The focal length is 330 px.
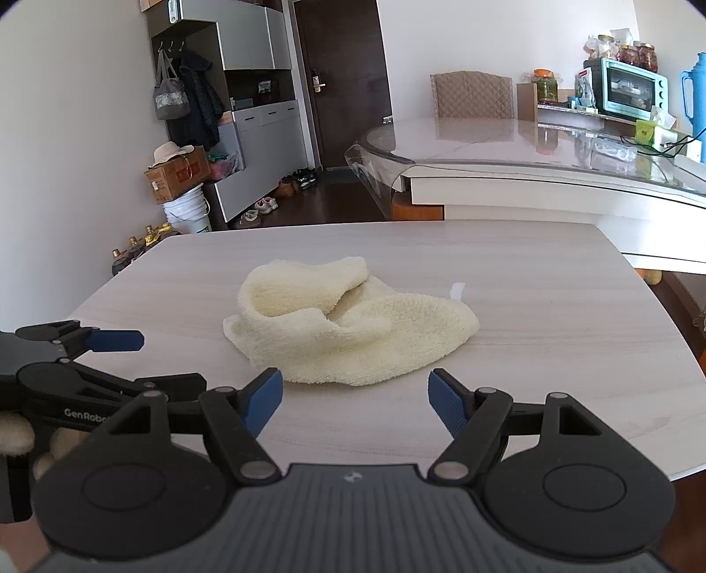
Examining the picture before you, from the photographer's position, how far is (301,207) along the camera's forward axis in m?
2.628

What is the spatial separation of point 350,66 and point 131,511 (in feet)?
12.233

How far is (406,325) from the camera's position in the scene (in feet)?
0.819

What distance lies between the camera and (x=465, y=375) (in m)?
0.224

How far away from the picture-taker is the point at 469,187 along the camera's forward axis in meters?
0.414

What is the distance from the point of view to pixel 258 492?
49 millimetres

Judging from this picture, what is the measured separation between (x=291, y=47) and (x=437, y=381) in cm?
377.2

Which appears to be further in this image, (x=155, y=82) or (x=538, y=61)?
(x=155, y=82)

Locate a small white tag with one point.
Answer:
(457,291)

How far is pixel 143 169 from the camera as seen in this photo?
68.53 inches

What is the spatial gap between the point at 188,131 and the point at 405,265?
7.844 feet

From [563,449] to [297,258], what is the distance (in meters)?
0.393

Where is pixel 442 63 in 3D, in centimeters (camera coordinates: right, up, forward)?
(49.1, 129.4, 141.8)

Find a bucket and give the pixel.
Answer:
(188, 212)

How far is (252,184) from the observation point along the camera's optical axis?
2502 mm

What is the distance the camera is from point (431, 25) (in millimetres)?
1303

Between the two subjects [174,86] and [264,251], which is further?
[174,86]

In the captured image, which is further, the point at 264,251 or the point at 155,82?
the point at 155,82

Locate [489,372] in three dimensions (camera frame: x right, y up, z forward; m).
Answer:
(0.100, -0.055, 0.223)
